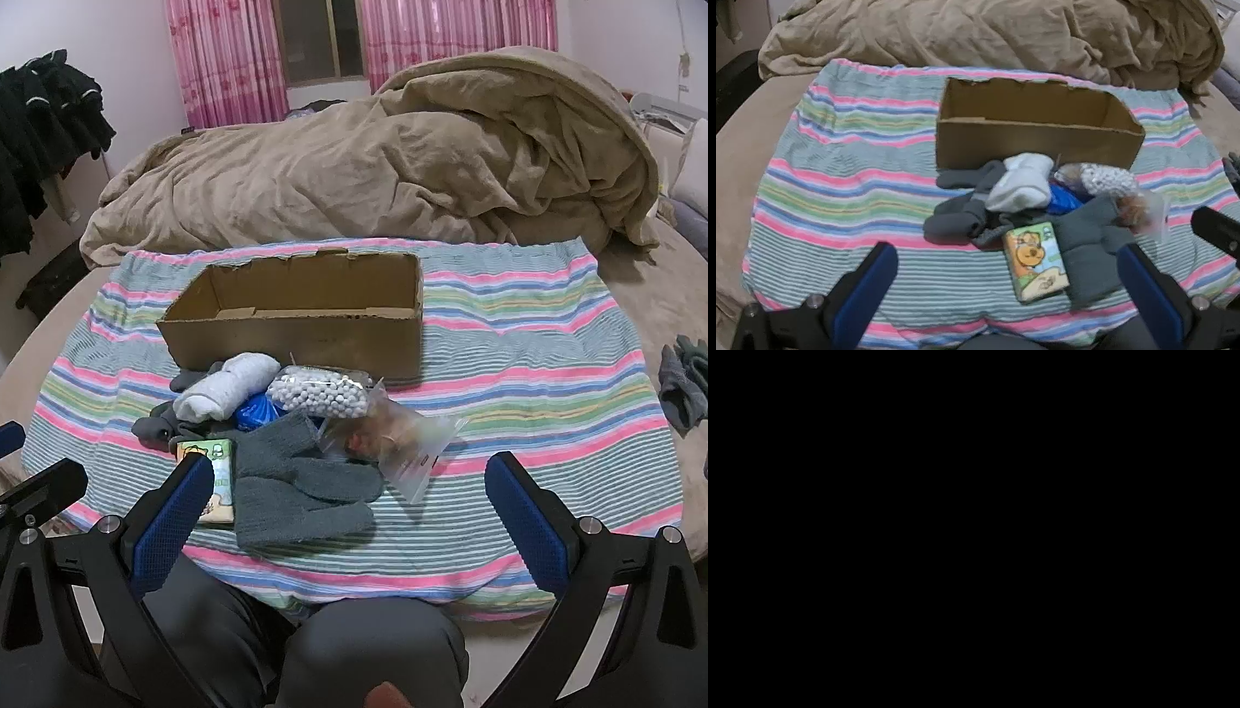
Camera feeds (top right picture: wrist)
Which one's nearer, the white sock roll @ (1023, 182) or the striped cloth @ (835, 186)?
The white sock roll

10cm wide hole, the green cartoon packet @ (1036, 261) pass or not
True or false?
True

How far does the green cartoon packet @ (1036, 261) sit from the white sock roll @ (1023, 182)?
7.3cm

